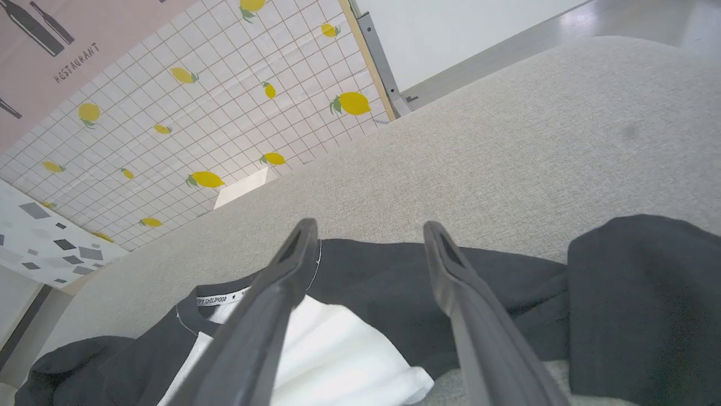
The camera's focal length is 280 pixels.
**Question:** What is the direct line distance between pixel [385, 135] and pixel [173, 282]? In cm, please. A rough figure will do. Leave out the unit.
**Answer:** 35

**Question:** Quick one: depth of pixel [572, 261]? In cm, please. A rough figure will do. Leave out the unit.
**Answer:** 17

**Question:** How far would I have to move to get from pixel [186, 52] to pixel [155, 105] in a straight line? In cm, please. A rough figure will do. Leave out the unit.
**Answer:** 20

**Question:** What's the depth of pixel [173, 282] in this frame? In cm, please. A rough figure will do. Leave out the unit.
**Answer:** 37

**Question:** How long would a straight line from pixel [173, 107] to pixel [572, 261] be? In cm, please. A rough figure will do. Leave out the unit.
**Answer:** 98

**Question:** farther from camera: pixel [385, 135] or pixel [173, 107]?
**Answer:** pixel [173, 107]

